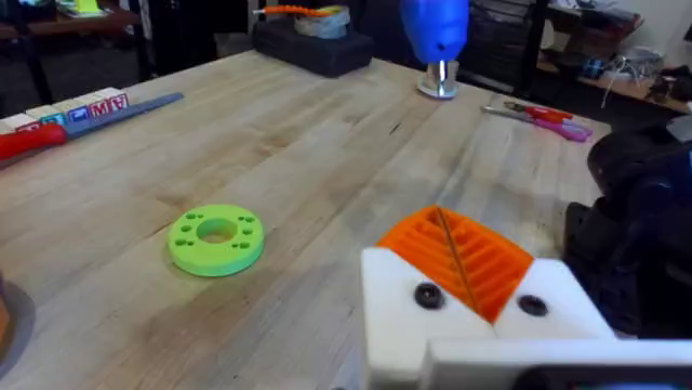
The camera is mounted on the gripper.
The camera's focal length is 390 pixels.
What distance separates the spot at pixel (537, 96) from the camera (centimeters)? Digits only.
174.9
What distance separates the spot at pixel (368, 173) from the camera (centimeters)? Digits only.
54.1
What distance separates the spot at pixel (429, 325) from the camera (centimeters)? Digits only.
10.9
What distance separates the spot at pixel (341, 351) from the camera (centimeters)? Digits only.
31.6
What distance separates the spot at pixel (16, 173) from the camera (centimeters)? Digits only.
44.4
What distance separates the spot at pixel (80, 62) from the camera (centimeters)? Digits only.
293.7
